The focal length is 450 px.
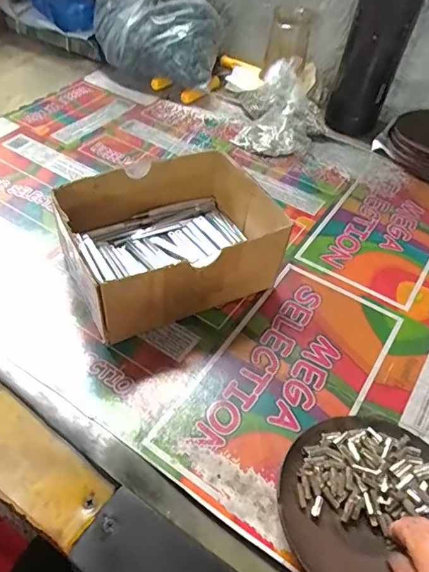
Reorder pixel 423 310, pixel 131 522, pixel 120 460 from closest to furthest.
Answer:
pixel 131 522, pixel 120 460, pixel 423 310

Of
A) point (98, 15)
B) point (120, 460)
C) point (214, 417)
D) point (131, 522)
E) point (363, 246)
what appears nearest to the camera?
point (131, 522)

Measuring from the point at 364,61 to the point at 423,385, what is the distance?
1.248ft

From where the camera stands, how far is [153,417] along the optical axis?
30.3 centimetres

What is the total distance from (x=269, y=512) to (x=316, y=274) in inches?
8.57

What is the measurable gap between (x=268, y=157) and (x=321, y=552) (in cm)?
41.6

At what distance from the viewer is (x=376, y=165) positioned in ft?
1.806

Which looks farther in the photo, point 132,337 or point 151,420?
point 132,337

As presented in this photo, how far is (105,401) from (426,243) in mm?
348

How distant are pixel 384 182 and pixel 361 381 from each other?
10.76 inches

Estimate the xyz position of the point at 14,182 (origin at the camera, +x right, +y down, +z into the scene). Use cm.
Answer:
(-20.8, -10.6, 46.0)

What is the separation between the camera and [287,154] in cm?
54.0

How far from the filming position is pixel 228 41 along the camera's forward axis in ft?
2.218

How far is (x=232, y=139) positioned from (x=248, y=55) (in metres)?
0.194

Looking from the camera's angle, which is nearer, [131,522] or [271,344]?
[131,522]

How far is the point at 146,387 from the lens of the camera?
0.318 metres

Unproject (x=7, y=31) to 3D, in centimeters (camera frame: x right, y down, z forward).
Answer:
(-31.0, -37.8, 67.2)

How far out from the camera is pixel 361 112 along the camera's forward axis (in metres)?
0.573

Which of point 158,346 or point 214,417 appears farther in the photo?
point 158,346

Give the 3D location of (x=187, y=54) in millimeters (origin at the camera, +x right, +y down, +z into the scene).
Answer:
(-36, -289, 582)

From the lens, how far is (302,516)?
261 millimetres

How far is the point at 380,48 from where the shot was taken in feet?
1.732

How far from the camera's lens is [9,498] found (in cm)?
25.7
